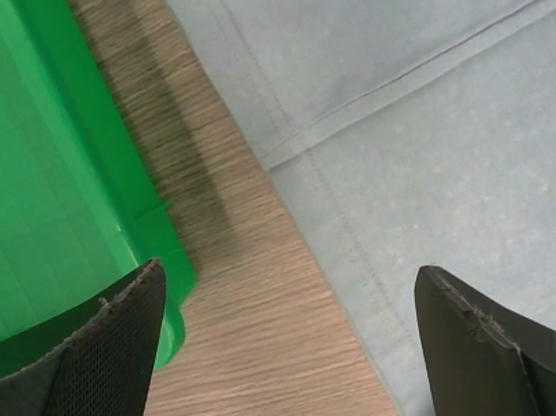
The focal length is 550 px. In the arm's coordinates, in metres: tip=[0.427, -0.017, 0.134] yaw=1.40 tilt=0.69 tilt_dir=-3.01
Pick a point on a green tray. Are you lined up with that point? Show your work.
Green tray: pixel (11, 202)
Spot straight below the gripper: (354, 191)
Gap right in the picture ~ -0.193 m
Gap up in the picture ~ -0.015 m
Picture right, in the arm's axes = (cos(yaw), sin(yaw)) = (cos(1.40), sin(1.40)) = (0.170, 0.985)
Picture up, in the arm's axes = (-sin(yaw), cos(yaw)) = (-0.985, 0.170)
Move = gap right * picture right + gap up * picture up = -0.193 * (0.170, 0.985) + (-0.015) * (-0.985, 0.170) = (-0.018, -0.193) m
Target = tip + move = (0.427, -0.017) + (-0.018, -0.193) = (0.409, -0.210) m
Distance to move = sqrt((-0.018)**2 + (-0.193)**2) = 0.194 m
Lined up (within 0.02 m)? 0.194 >= 0.02, so no
